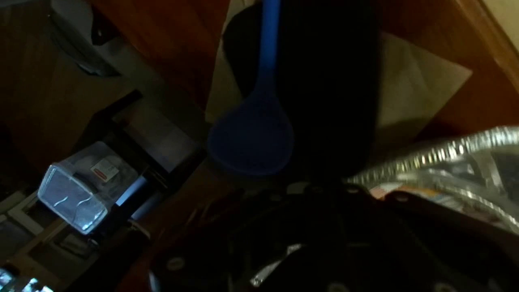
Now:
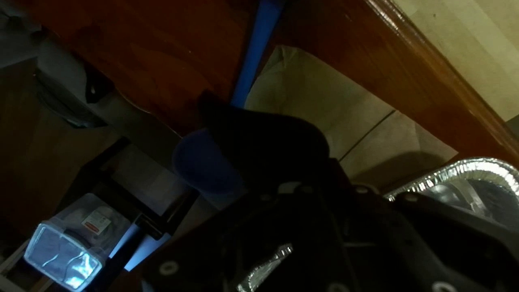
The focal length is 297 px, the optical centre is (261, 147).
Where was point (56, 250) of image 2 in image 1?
[66, 192]
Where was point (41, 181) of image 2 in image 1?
[59, 127]
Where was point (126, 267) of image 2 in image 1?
[133, 216]
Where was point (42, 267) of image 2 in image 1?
[54, 206]
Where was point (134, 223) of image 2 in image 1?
[141, 175]
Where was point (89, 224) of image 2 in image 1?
[98, 170]
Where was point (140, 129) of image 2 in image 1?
[151, 81]
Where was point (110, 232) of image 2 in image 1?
[118, 180]
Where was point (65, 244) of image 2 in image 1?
[74, 187]
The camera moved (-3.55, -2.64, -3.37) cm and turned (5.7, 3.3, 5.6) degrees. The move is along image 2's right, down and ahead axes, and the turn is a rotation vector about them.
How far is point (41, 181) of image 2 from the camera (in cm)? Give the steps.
In image 1: (59, 127)
Lens distortion: small
With the camera's turn undone = (59, 127) rotated by (-5.7, -3.3, -5.6) degrees = (33, 178)
Disparity in x = 33 - 41 = -8 px, too small to triangulate
Depth ~ 216.6 cm
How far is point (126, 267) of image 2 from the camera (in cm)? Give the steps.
In image 1: (133, 216)
Lens distortion: small
With the camera's turn undone = (133, 216) rotated by (-5.7, -3.3, -5.6) degrees = (117, 264)
Disparity in x = 117 - 126 = -9 px, too small to triangulate
Depth ~ 166.6 cm
